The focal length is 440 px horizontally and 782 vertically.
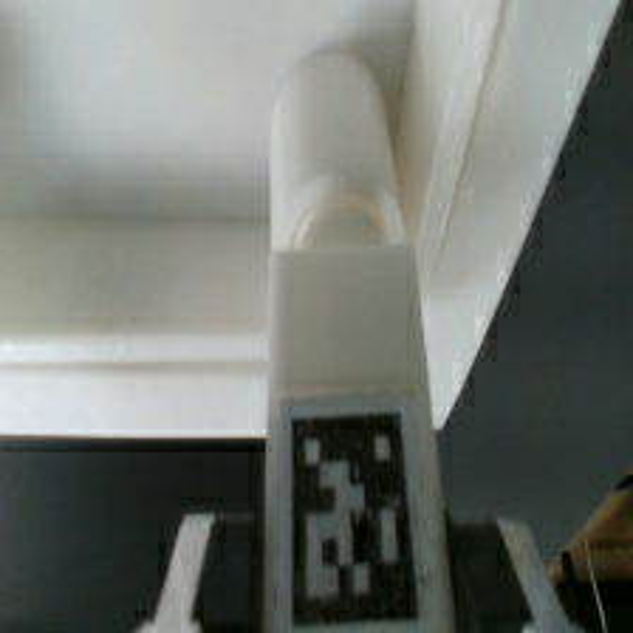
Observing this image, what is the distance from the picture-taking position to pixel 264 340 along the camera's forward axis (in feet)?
0.412

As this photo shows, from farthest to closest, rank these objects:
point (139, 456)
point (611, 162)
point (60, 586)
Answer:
point (60, 586) > point (139, 456) > point (611, 162)

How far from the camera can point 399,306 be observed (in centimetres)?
8.0

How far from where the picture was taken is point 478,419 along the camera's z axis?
211mm

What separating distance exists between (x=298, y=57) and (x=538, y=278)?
10.4cm

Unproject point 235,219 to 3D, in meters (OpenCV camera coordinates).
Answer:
(-0.026, -0.016, 0.138)

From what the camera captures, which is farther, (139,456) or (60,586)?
(60,586)

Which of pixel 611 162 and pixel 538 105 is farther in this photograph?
pixel 611 162

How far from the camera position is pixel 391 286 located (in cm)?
8.1

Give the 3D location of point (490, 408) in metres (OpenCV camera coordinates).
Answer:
(0.078, 0.025, 0.206)

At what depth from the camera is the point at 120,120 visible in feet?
0.389

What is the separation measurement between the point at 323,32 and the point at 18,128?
81 mm

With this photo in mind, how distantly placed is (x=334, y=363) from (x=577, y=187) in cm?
11.0

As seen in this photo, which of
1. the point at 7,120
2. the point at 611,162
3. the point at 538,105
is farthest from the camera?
the point at 611,162

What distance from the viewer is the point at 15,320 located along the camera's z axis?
119 mm

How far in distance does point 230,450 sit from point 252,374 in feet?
0.271

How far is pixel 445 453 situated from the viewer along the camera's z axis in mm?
224

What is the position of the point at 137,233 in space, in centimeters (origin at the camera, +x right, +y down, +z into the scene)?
(-5.5, -1.3, 13.3)

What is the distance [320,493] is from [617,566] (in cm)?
260.0

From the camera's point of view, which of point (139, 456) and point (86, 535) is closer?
point (139, 456)

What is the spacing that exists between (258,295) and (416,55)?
0.057m

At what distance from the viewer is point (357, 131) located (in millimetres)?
106

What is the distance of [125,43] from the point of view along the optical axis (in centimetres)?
10.9
